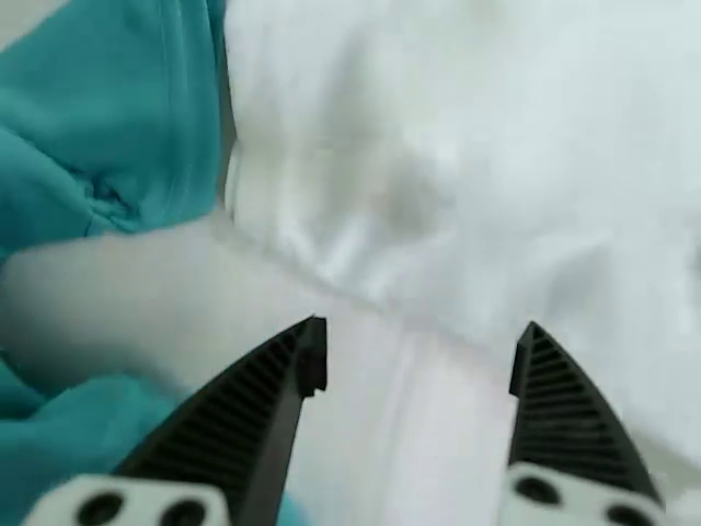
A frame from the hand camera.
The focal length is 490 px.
Which one is less deep in the scene, point (374,506) or point (34,156)?
point (34,156)
Which one is less deep in the scene, point (569,457) or the white shirt located at (471,143)?
point (569,457)
0.3 metres — is the teal shirt located at (99,110) closer than that to the camera? Yes or no?
yes
how far point (374,506) from point (34,156)
(in m) Round it.
0.18 metres
